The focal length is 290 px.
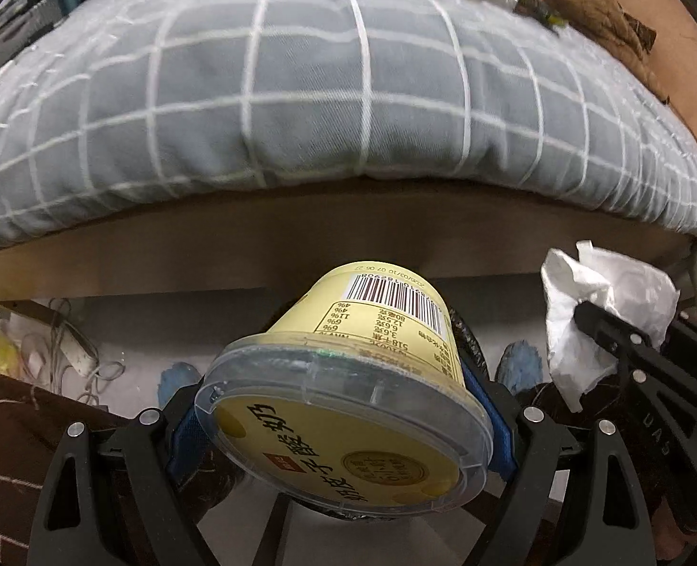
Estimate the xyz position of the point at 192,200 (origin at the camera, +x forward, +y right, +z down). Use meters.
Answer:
(0.161, -0.098, -0.052)

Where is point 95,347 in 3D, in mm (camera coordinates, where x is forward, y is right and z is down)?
(495, -605, 155)

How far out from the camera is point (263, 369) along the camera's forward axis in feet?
0.196

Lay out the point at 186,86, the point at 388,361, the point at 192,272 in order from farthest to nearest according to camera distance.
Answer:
1. the point at 192,272
2. the point at 186,86
3. the point at 388,361

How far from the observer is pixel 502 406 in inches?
2.90

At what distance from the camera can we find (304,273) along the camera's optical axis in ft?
0.990

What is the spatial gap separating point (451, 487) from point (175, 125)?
0.568 ft

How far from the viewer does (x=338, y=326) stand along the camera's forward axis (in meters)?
0.073

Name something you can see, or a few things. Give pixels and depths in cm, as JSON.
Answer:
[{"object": "yellow cup", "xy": [371, 349], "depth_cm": 6.0}]

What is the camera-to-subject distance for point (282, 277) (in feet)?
1.001

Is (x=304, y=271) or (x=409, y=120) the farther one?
(x=304, y=271)

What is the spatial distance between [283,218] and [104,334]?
64.2 centimetres

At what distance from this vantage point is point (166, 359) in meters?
0.516

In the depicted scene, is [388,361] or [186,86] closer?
[388,361]

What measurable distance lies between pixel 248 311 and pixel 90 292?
12.80 inches

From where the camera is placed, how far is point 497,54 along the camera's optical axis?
106 millimetres

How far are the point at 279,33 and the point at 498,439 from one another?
172mm

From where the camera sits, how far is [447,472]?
6.4 cm
